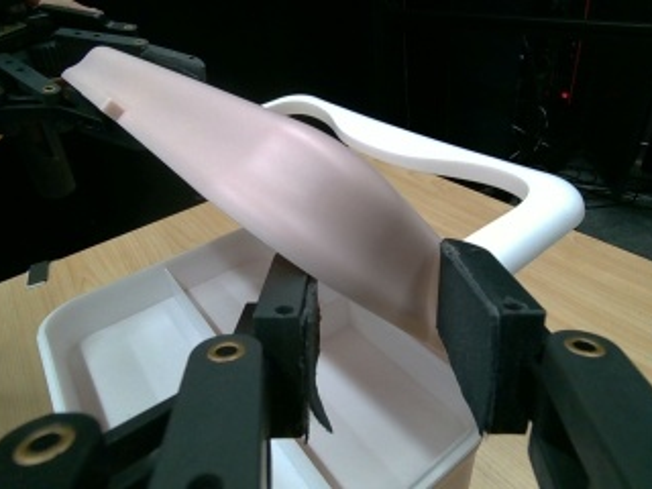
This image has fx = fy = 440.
point (x=208, y=302) camera depth (m): 0.297
far object the lid at (x=290, y=184) vs point (x=76, y=245): point (x=76, y=245)
farther from viewpoint point (x=408, y=465) vs point (x=388, y=221): point (x=408, y=465)
camera range to point (x=500, y=104) (m): 1.645
more distant: point (x=634, y=174) or point (x=514, y=384): point (x=634, y=174)
measured distance the lid at (x=290, y=184) to point (x=634, y=174) (m): 2.228
